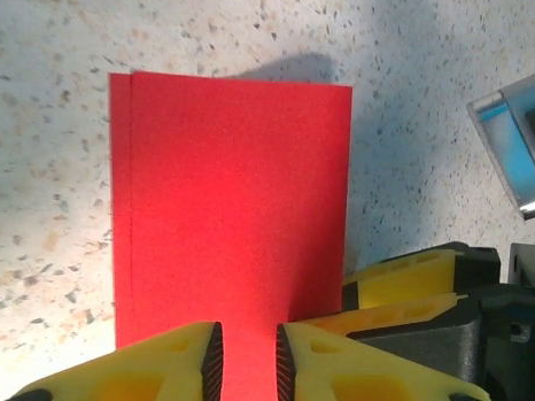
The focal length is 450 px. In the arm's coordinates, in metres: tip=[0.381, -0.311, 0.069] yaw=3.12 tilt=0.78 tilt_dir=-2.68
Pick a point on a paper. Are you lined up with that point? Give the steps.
Paper: pixel (238, 215)
Spot straight below the gripper: (127, 272)
Error right in the picture ≈ 0.039 m
Error up in the picture ≈ 0.013 m
Picture right, in the arm's axes = (cos(yaw), sin(yaw)) = (cos(3.12), sin(3.12)) = (-1.000, 0.022)
Picture up, in the arm's axes = (-sin(yaw), cos(yaw)) = (-0.022, -1.000)
Move = error right * picture right + error up * picture up = 0.039 * (-1.000, 0.022) + 0.013 * (-0.022, -1.000) = (-0.039, -0.012) m
Goal = tip + move = (0.381, -0.311) + (-0.039, -0.012) = (0.342, -0.323) m
Distance to move = sqrt((-0.039)^2 + (-0.012)^2) = 0.041 m
Lined up (within 0.02 m)? 0.041 >= 0.02, so no
